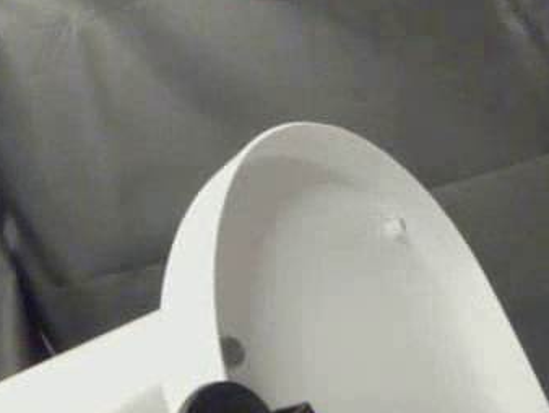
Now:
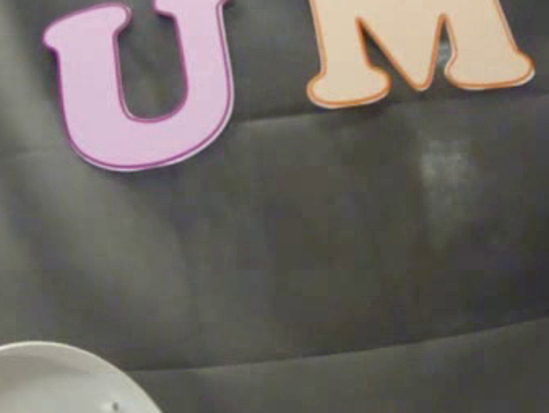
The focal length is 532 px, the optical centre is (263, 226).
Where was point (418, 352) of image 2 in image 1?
out of view
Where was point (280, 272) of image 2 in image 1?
[495, 64]
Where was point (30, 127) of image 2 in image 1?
out of view
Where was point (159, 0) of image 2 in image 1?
out of view
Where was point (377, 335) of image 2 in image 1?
out of view
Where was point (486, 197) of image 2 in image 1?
out of view
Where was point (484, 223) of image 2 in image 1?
out of view
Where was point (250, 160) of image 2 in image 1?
out of view
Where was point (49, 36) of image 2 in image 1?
out of view
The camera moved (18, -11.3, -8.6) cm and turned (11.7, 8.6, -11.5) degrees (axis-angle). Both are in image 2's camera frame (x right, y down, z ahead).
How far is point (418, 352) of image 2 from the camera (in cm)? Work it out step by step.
Same point in image 1: out of view, so can't triangulate
Depth by eye ≈ 65.4 cm
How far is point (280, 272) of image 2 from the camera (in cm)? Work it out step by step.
Same point in image 1: (495, 64)
Lens distortion: too large to triangulate
Depth by eye ≈ 68.1 cm
